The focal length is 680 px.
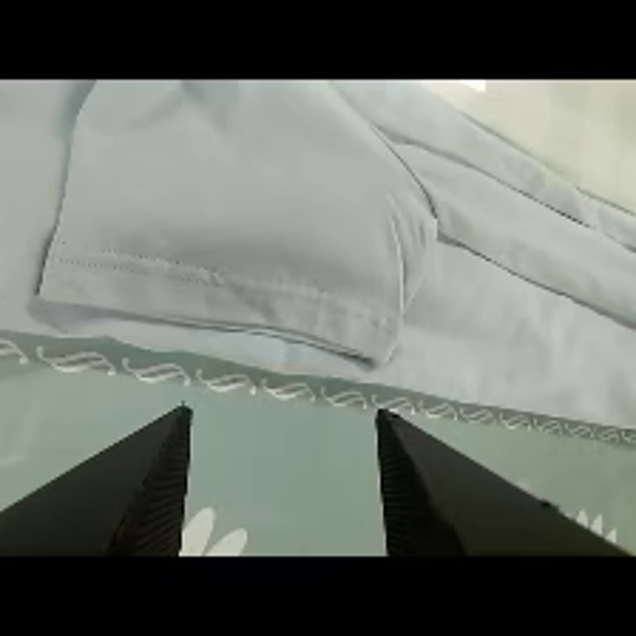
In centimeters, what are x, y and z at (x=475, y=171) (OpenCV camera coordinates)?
(10.7, -9.4, 40.6)

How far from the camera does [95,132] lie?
27.5 centimetres

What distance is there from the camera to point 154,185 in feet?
0.950

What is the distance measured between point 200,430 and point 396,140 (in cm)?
18.9

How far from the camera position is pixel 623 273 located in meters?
0.497

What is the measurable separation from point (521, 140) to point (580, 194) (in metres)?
0.069

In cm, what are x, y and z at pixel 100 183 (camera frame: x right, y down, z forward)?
(-7.9, -5.9, 27.7)

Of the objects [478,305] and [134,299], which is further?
[478,305]

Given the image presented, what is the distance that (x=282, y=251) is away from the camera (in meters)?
0.326

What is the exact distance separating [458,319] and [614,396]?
0.564 ft

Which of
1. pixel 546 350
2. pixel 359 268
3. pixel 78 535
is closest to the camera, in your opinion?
pixel 78 535

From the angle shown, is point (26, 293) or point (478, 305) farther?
point (478, 305)

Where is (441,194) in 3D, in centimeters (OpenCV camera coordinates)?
(8.3, -7.7, 38.9)

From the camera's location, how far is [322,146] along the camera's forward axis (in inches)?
13.42

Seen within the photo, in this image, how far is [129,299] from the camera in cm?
28.3

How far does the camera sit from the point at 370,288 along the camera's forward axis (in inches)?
14.10

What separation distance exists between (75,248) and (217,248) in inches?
2.50

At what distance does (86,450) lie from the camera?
27.2cm

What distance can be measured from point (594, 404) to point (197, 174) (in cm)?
32.9

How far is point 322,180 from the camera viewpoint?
34.1cm

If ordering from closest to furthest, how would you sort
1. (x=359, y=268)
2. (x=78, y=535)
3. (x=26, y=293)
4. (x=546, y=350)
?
(x=78, y=535)
(x=26, y=293)
(x=359, y=268)
(x=546, y=350)

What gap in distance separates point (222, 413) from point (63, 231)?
0.104 metres
